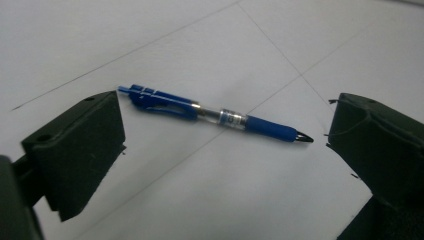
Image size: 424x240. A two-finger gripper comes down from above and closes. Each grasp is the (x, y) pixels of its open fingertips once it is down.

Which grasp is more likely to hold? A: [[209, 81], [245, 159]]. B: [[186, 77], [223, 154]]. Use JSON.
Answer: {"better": "B", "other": "slips"}

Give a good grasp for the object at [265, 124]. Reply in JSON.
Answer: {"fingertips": [[215, 139], [222, 98]]}

